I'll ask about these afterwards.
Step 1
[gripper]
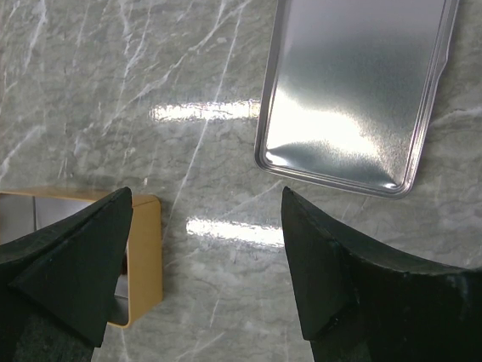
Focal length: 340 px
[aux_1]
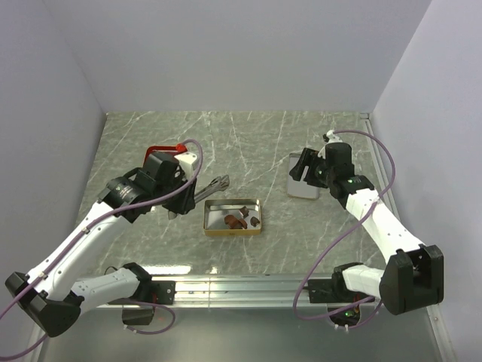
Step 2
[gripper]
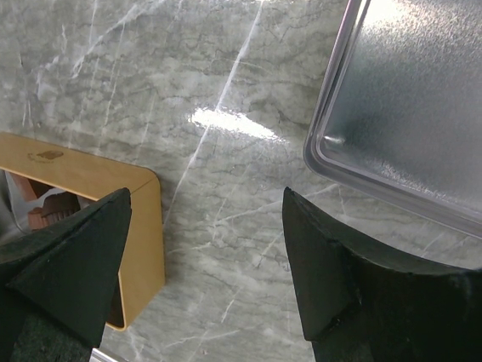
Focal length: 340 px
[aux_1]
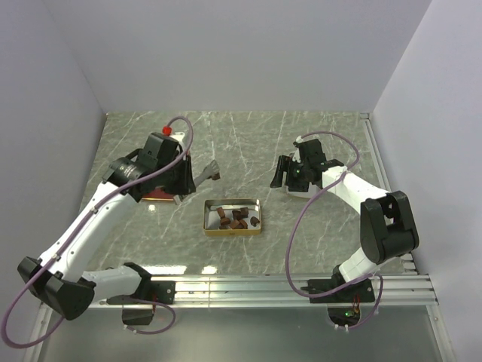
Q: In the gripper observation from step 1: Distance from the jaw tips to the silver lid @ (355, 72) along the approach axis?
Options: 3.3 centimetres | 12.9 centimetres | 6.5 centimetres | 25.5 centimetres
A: 12.9 centimetres
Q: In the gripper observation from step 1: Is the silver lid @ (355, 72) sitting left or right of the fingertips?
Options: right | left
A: right
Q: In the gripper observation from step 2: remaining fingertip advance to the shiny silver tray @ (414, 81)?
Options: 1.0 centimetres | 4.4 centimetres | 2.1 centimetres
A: 4.4 centimetres
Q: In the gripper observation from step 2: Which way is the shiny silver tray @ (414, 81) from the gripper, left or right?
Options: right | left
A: right
